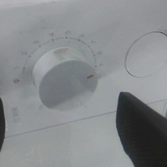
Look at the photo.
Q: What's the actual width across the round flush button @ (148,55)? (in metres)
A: approximately 0.034 metres
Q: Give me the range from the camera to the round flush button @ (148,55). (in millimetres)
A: approximately 149 millimetres
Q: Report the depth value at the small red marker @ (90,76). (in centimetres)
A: approximately 12.7 centimetres
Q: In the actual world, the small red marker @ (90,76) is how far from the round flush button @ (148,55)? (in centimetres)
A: approximately 5.0 centimetres
